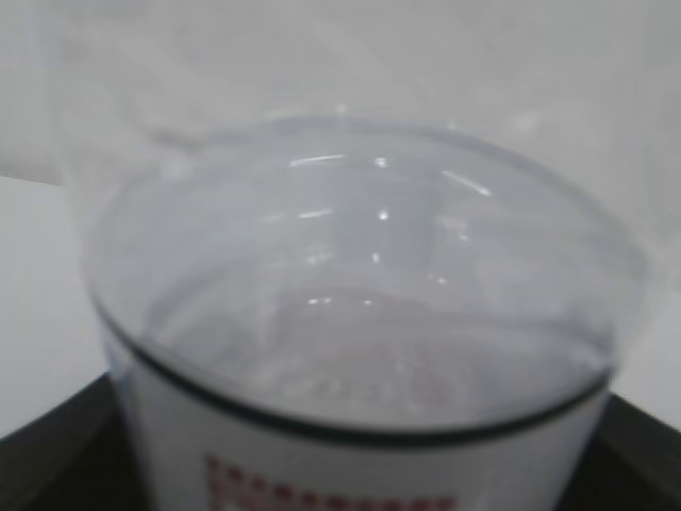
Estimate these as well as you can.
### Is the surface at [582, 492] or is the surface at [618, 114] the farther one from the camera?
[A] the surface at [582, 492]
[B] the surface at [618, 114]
[B] the surface at [618, 114]

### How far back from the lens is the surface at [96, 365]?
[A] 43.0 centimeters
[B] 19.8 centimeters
[B] 19.8 centimeters

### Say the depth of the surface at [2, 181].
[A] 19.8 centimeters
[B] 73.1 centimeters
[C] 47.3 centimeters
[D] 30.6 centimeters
[D] 30.6 centimeters

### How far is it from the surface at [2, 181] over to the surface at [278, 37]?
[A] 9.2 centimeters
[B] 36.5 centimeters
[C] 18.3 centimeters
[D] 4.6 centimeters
[C] 18.3 centimeters

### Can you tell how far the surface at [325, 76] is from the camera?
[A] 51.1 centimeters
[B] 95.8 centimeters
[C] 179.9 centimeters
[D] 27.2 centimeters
[D] 27.2 centimeters

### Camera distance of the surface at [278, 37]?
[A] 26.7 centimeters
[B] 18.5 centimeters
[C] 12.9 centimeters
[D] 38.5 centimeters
[A] 26.7 centimeters

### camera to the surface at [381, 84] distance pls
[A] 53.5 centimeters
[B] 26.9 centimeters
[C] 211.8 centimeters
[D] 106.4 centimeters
[B] 26.9 centimeters

